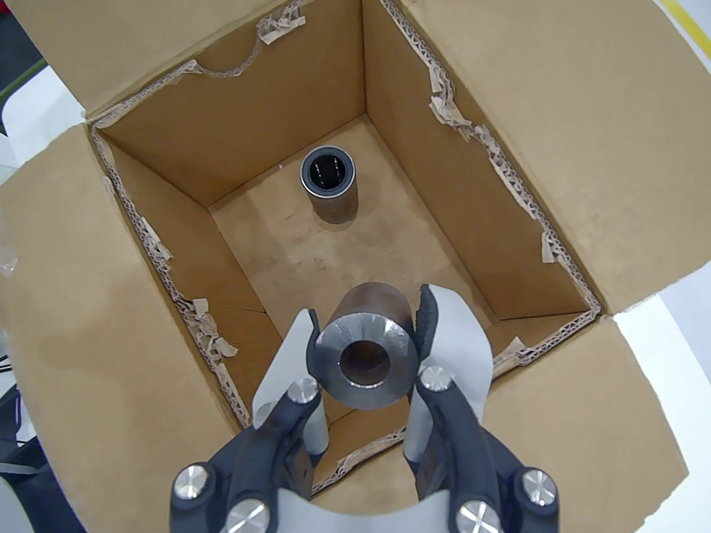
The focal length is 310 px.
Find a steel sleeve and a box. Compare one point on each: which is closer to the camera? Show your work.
Steel sleeve: at (368, 361), depth ≈ 10.6 cm
Box: at (541, 128), depth ≈ 18.0 cm
Depths: 10.6 < 18.0
Closer: steel sleeve
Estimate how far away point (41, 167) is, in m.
0.194
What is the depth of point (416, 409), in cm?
8.7
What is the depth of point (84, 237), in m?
0.189
